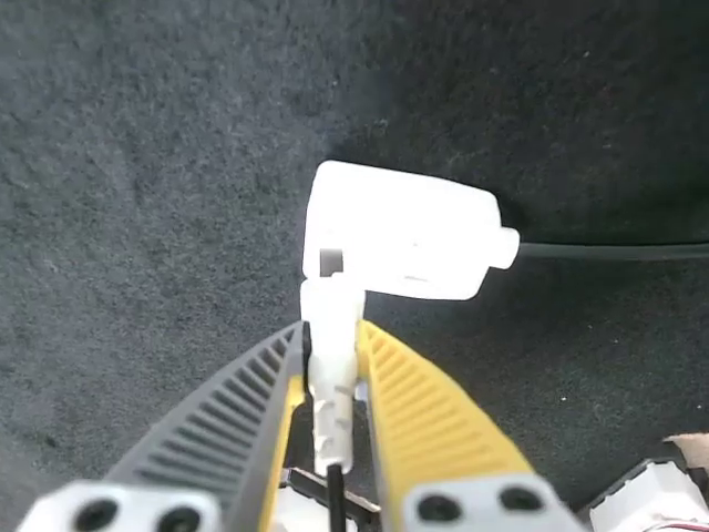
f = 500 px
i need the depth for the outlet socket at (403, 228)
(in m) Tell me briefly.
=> About 0.129 m from the camera.
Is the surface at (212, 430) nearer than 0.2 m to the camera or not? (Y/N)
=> Y
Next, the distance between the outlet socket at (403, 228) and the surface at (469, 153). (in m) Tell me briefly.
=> Best guess: 0.028 m.
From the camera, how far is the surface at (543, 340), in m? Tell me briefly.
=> Maybe 0.176 m.
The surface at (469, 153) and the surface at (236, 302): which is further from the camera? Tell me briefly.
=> That's the surface at (236, 302).
